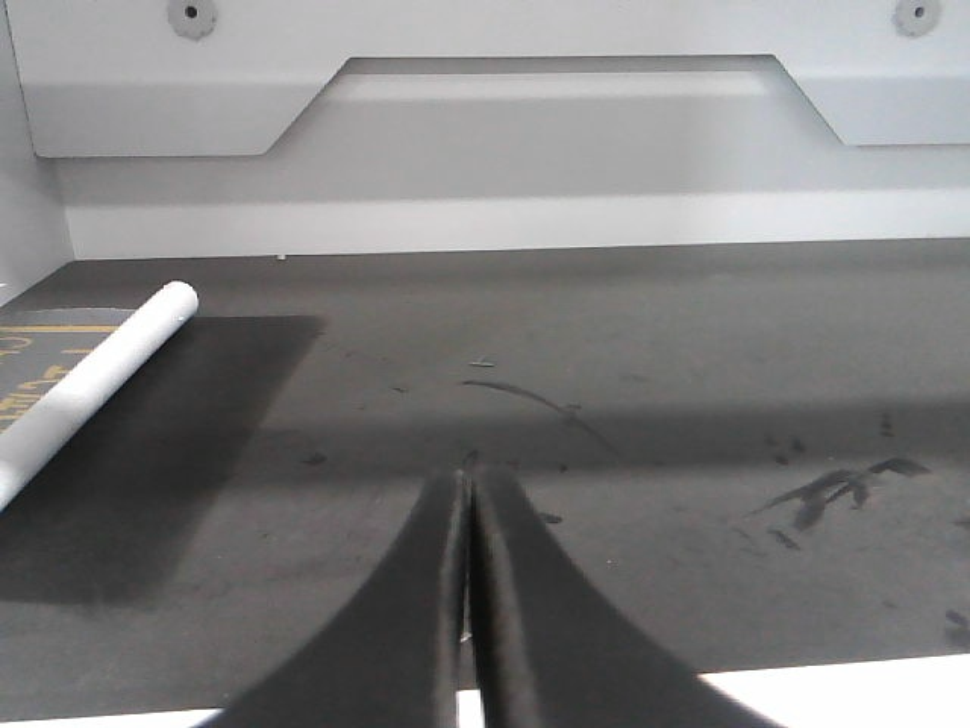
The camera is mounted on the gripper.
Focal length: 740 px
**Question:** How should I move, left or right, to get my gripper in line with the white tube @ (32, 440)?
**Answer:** Hmm, left.

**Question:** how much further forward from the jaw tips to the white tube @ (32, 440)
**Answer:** Approx. 255mm.

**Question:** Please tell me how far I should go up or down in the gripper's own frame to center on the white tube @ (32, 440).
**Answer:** Move 132mm down.

